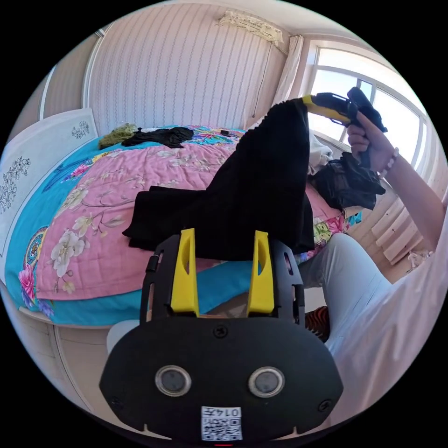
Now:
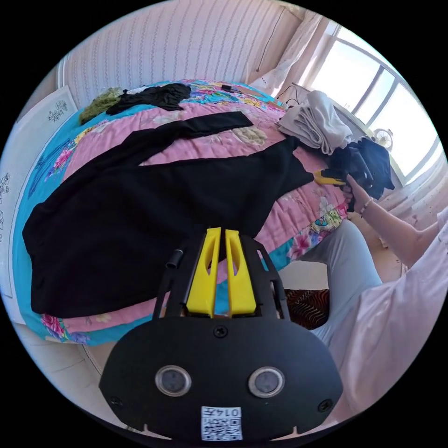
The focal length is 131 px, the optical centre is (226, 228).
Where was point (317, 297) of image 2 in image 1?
[312, 316]
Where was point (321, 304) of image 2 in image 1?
[318, 323]
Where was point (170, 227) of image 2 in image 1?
[149, 222]
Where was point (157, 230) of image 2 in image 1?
[138, 223]
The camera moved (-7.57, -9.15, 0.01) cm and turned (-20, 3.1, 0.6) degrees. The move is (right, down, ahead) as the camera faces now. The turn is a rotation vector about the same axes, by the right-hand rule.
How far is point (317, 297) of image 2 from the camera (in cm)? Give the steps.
In image 1: (312, 316)
Lens distortion: too large to triangulate
Estimated depth ~ 31.4 cm
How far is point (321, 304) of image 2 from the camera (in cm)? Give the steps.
In image 1: (318, 323)
Lens distortion: too large to triangulate
Estimated depth ~ 29.1 cm
